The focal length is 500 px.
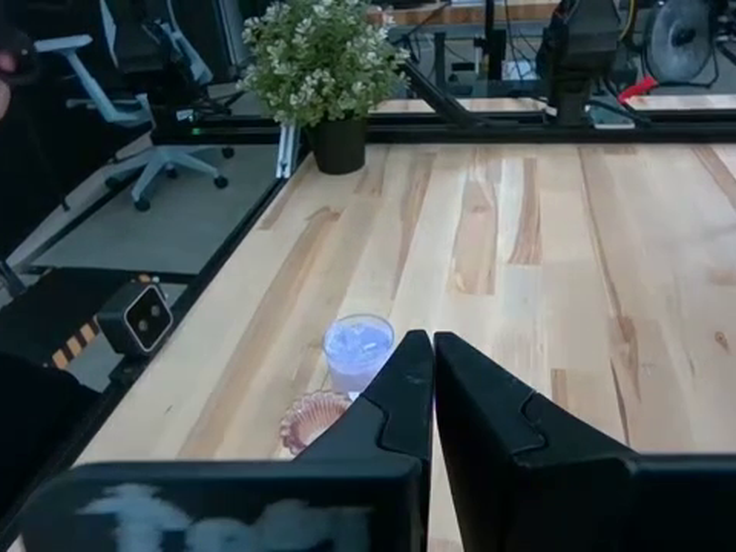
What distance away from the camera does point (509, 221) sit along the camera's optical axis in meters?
0.530

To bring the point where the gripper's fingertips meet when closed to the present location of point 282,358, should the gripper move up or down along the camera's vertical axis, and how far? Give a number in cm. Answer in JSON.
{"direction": "down", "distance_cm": 4.7}

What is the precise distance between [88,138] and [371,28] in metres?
2.633

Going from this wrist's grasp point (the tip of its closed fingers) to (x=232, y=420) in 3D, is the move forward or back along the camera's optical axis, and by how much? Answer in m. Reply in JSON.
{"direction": "forward", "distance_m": 0.254}

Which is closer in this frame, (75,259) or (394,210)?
(394,210)

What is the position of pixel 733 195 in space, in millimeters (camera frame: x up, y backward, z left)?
(87, -519, -397)

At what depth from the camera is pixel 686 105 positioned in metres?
0.690

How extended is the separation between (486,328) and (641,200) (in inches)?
10.65

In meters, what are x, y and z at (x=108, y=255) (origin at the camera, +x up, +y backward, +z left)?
(0.088, -2.169, 1.096)

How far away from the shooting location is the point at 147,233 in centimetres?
228.2

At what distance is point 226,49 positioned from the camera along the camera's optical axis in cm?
337.9

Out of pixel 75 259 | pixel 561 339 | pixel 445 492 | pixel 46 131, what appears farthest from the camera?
pixel 46 131

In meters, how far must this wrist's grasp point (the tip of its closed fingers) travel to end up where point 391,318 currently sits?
0.323

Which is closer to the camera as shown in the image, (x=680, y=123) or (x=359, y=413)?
(x=359, y=413)

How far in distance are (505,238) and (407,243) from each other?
0.330ft

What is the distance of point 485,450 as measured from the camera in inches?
2.77

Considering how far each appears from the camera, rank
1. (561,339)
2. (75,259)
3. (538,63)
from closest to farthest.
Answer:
(561,339)
(538,63)
(75,259)

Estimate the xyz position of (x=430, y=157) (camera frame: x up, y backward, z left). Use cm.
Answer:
(16.2, -68.1, -8.5)

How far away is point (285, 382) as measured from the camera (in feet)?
1.267

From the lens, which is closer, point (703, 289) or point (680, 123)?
point (703, 289)

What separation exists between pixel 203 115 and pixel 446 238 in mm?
507

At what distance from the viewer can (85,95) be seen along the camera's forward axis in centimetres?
243.7

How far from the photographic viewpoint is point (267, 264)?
51.6cm

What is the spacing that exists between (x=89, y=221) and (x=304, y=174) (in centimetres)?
215.1

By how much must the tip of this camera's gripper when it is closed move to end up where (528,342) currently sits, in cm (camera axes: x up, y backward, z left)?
(-3.4, -28.0, -11.0)

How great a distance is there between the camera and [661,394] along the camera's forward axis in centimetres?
33.5

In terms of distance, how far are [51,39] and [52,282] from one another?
1.154m
